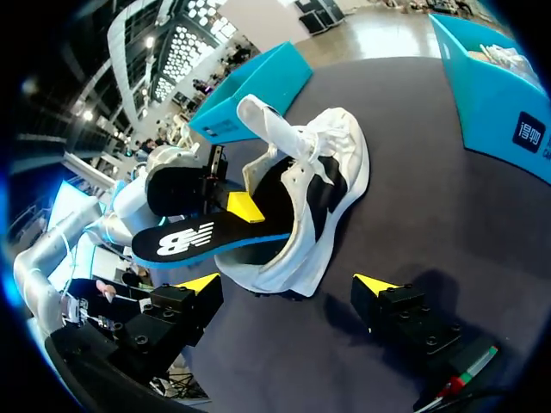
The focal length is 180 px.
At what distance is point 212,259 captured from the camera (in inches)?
14.66

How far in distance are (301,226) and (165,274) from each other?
1.979 ft

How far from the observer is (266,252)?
18.5 cm

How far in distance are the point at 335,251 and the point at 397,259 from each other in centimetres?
8.0

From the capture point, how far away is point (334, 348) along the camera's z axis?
6.69 inches

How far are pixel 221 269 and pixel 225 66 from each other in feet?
25.116

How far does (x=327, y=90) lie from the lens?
373 millimetres

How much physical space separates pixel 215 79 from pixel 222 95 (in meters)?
6.915

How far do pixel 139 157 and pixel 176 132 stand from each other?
90.5 centimetres

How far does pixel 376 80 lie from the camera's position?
11.55 inches

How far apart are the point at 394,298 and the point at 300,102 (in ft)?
1.569

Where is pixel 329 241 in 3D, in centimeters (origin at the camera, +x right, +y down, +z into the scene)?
(5.0, 3.6, 21.3)

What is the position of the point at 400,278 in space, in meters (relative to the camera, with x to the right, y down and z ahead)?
(0.126, 0.074, 0.164)

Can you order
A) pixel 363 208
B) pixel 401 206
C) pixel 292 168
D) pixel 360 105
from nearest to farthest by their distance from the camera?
pixel 292 168, pixel 401 206, pixel 363 208, pixel 360 105

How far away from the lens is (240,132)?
17.96 inches

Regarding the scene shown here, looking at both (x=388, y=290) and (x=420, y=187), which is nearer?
(x=388, y=290)

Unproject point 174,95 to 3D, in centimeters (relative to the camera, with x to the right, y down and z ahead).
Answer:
(-431.1, -443.5, 481.1)

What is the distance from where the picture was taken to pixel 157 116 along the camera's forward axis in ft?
15.618

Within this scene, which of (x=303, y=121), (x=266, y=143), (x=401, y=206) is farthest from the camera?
(x=266, y=143)

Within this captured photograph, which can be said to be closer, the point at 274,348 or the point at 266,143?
the point at 274,348

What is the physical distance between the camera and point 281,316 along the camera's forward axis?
0.749 ft

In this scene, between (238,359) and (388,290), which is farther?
(238,359)

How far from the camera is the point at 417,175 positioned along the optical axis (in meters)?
0.191
